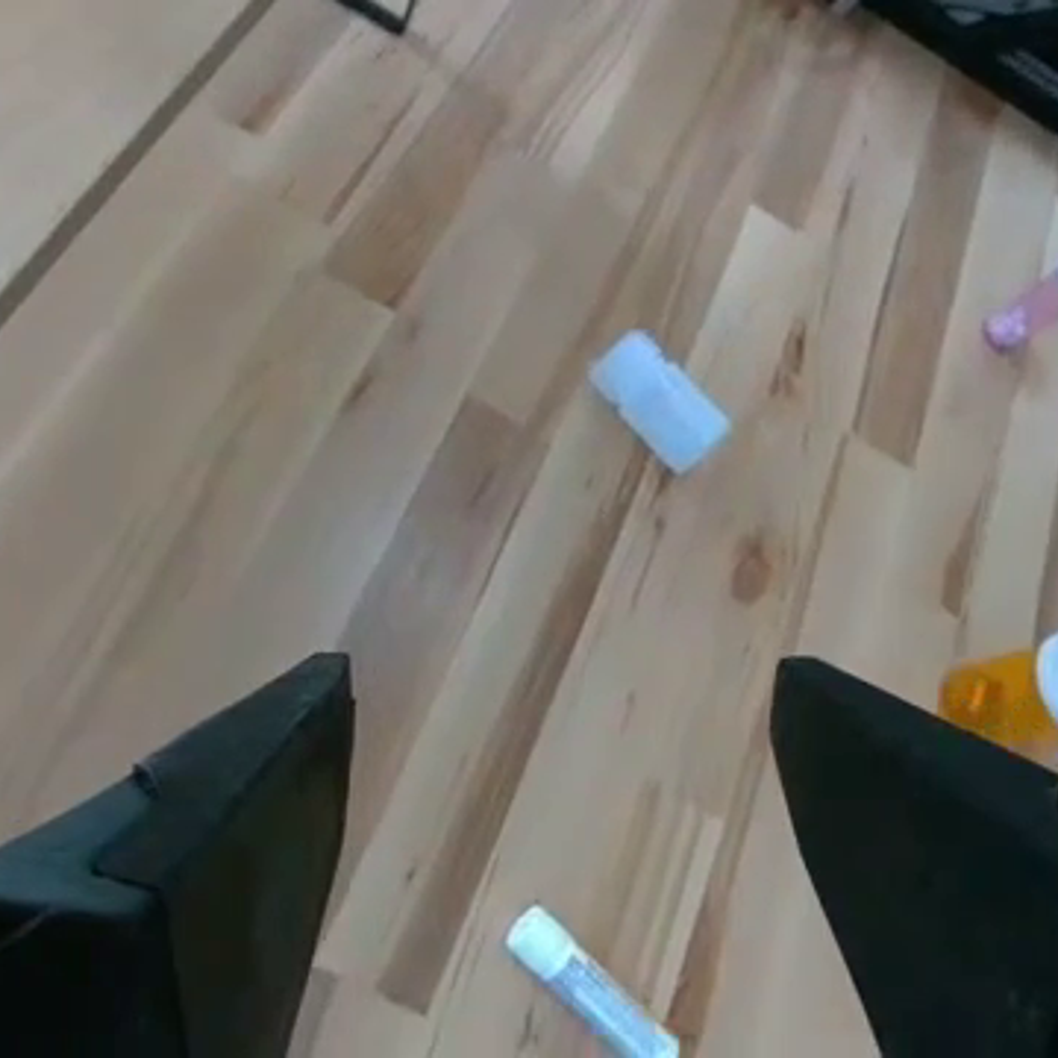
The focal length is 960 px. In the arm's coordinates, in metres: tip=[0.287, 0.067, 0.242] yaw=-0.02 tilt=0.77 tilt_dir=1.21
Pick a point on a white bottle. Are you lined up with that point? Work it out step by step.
White bottle: pixel (539, 941)
Spot straight below the gripper: (303, 840)
Gap right in the picture ~ 0.085 m
Gap up in the picture ~ -0.034 m
Picture right, in the arm's axes = (cos(yaw), sin(yaw)) = (cos(-0.02), sin(-0.02)) = (1.000, -0.020)
Picture up, in the arm's axes = (-sin(yaw), cos(yaw)) = (0.020, 1.000)
Move = gap right * picture right + gap up * picture up = 0.085 * (1.000, -0.020) + (-0.034) * (0.020, 1.000) = (0.084, -0.036) m
Goal = tip + move = (0.287, 0.067) + (0.084, -0.036) = (0.371, 0.031) m
Distance to move = sqrt(0.084**2 + (-0.036)**2) = 0.091 m
Lined up (within 0.02 m)? 0.091 >= 0.02, so no
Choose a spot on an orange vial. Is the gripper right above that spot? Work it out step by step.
Orange vial: pixel (1041, 700)
Spot straight below the gripper: (303, 840)
Gap right in the picture ~ 0.289 m
Gap up in the picture ~ 0.055 m
Picture right, in the arm's axes = (cos(yaw), sin(yaw)) = (cos(-0.02), sin(-0.02)) = (1.000, -0.020)
Picture up, in the arm's axes = (-sin(yaw), cos(yaw)) = (0.020, 1.000)
Move = gap right * picture right + gap up * picture up = 0.289 * (1.000, -0.020) + 0.055 * (0.020, 1.000) = (0.290, 0.049) m
Goal = tip + move = (0.287, 0.067) + (0.290, 0.049) = (0.577, 0.116) m
Distance to move = sqrt(0.290**2 + 0.049**2) = 0.294 m
Lined up (within 0.02 m)? 0.294 >= 0.02, so no
